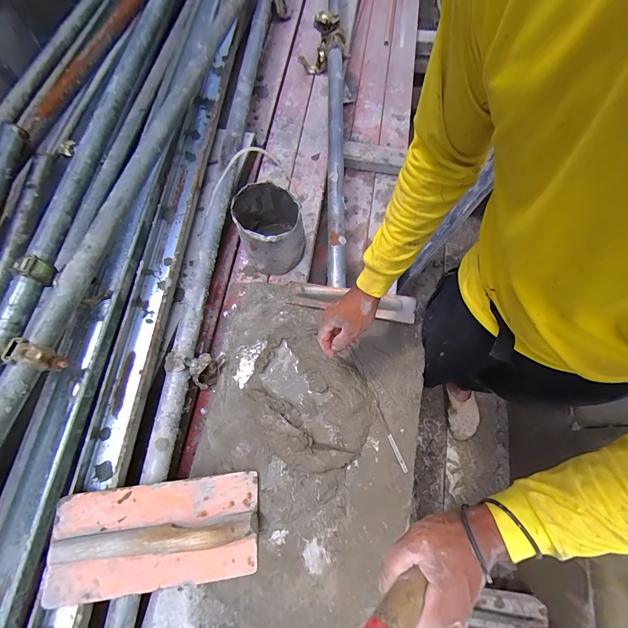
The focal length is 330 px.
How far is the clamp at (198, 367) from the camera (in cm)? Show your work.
Opposite edges: (164, 367), (220, 371)
Actual size ≈ 12.5 cm
Apparent size = √((220 − 164)² + (371 − 367)²) = 56 px
Depth = focal length × actual size / apparent size = 330 × 12.5 / 56 = 73.7 cm
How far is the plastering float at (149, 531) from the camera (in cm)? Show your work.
Opposite edges: (47, 554), (257, 524)
Actual size ≈ 36.5 cm
Apparent size = √((257 − 47)² + (554 − 524)²) = 212 px
Depth = focal length × actual size / apparent size = 330 × 36.5 / 212 = 56.8 cm
